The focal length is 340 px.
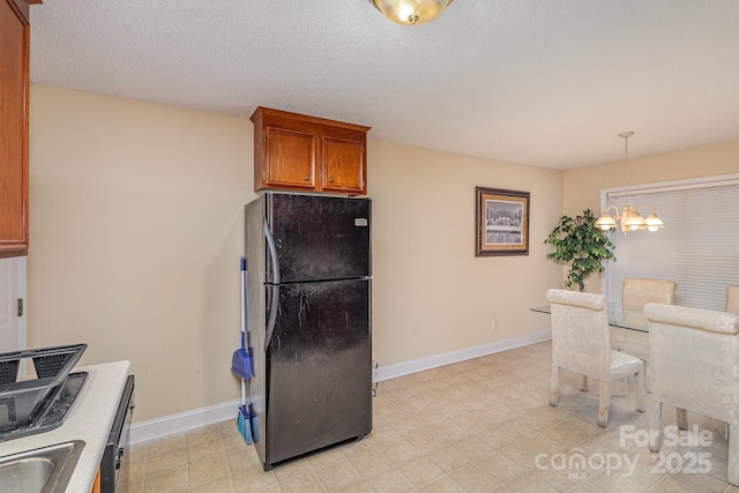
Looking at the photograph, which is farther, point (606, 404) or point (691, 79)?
point (606, 404)

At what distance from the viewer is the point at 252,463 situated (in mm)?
2172

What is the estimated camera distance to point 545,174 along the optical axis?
186 inches

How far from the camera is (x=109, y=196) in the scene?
2318mm

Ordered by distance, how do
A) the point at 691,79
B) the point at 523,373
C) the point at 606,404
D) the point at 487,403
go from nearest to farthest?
the point at 691,79
the point at 606,404
the point at 487,403
the point at 523,373

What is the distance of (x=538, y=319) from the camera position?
4711 mm

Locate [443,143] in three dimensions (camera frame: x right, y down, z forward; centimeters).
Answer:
(77, -106, 353)

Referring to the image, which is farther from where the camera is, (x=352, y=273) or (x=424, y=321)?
(x=424, y=321)

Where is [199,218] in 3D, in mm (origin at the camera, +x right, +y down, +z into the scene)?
(-1284, -209, 2588)

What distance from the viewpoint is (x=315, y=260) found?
7.27 ft

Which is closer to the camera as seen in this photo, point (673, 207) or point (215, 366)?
point (215, 366)

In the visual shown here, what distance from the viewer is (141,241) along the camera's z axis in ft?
7.91

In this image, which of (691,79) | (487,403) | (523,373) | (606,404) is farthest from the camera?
(523,373)

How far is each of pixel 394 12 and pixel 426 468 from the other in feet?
7.98

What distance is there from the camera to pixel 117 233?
7.68ft

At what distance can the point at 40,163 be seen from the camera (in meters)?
2.13

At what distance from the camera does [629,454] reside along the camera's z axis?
2.22m

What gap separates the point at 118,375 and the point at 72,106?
5.91 ft

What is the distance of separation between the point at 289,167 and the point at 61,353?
1.71 m

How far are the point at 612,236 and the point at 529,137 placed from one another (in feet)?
6.80

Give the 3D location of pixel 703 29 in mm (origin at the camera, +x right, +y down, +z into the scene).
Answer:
(1579, -1026, 1622)

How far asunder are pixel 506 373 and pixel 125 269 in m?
3.55

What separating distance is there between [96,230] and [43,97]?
2.82ft
